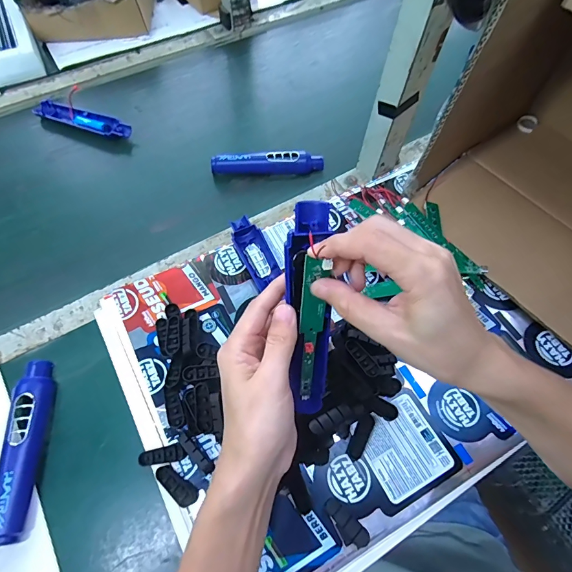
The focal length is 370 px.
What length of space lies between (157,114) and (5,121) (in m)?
0.24

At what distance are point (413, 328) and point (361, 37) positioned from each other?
68.0 centimetres

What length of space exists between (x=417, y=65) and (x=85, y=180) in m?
0.50

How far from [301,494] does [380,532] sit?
8.2 centimetres

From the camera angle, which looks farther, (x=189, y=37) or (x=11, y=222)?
(x=189, y=37)

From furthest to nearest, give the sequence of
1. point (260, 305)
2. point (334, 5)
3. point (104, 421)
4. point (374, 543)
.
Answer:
point (334, 5), point (104, 421), point (374, 543), point (260, 305)

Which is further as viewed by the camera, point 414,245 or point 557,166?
point 557,166

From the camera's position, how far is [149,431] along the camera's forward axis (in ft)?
1.30

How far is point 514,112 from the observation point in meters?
0.61

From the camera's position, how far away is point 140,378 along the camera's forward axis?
416 mm

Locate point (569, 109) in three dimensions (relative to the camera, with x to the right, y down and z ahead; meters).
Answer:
(0.429, -0.268, 0.558)

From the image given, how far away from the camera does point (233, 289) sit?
1.542ft

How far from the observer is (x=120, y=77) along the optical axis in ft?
2.20

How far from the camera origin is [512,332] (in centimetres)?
45.1

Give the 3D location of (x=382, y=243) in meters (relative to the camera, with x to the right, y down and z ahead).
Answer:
(0.059, -0.026, 0.225)

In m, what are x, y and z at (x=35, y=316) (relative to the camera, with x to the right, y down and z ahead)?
(-0.311, 0.038, 0.457)

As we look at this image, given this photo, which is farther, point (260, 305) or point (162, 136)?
point (162, 136)

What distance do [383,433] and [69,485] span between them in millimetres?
327

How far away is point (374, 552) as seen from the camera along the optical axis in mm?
346

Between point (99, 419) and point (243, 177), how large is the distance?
1.271ft

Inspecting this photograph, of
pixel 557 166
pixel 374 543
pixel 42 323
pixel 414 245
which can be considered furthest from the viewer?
pixel 557 166

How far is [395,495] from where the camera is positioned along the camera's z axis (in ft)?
1.20

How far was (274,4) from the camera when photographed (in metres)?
0.81
